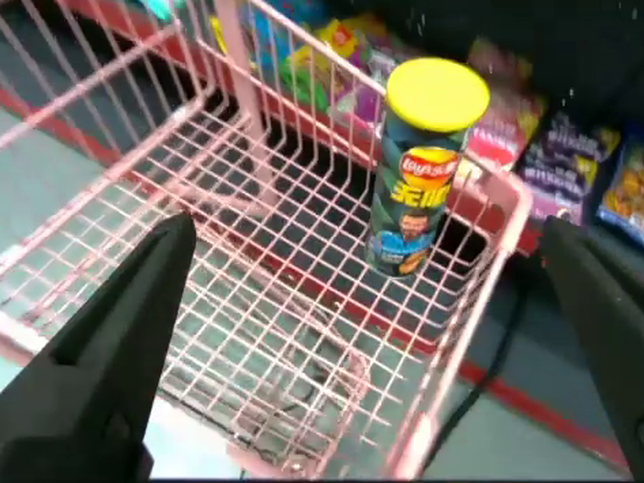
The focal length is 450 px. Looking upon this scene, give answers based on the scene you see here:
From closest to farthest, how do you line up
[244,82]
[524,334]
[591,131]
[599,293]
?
[599,293], [244,82], [591,131], [524,334]

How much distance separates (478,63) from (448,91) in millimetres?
538

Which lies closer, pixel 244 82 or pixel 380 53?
pixel 244 82

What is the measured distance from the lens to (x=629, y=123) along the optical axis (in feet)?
2.357

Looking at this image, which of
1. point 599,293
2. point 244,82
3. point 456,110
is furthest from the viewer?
point 244,82

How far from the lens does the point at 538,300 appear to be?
1.015 meters

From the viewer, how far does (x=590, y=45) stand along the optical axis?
685 mm

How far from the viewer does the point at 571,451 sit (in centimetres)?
92.1

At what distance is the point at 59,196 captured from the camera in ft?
3.637

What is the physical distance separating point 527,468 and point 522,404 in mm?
127

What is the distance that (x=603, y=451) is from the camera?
909 mm

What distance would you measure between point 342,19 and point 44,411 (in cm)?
84.2

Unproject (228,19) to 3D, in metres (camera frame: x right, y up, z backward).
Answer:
(-0.095, 0.226, -0.458)

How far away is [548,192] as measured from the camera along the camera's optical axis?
63.9cm

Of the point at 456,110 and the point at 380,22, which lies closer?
the point at 456,110

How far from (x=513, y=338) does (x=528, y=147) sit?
473 millimetres

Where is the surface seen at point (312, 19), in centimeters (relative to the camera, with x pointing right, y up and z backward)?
(-1.6, 37.7, -76.1)

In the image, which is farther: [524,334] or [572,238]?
[524,334]

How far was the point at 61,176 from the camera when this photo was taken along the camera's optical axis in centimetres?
113.5

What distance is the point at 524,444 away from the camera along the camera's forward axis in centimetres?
91.9

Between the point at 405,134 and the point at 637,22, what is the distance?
1.871 ft

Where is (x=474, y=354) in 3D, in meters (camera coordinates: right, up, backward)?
(0.332, -0.247, -0.948)

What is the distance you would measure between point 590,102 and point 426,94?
609 millimetres
